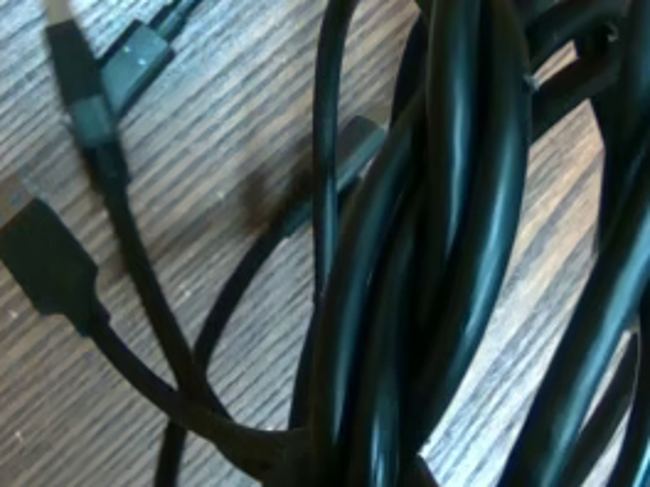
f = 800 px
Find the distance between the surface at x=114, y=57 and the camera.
18.6 cm
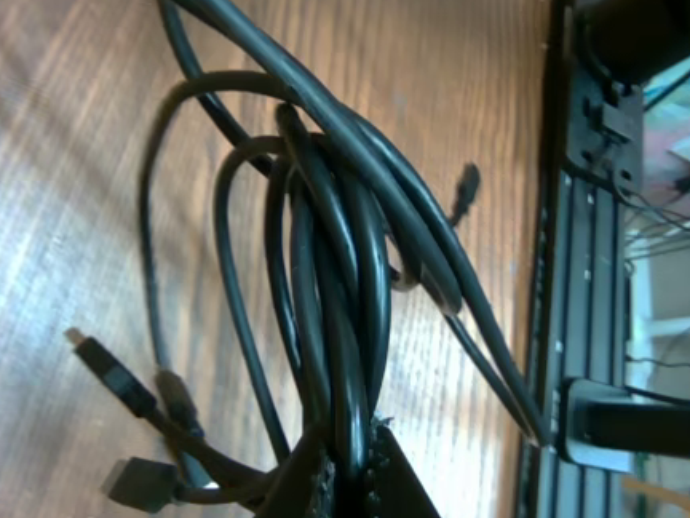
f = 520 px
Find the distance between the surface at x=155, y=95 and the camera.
24.5 cm
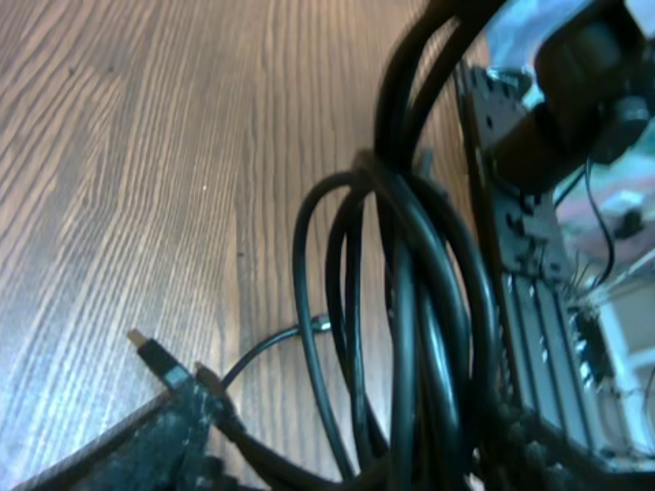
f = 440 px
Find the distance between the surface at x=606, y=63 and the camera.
26.9 cm
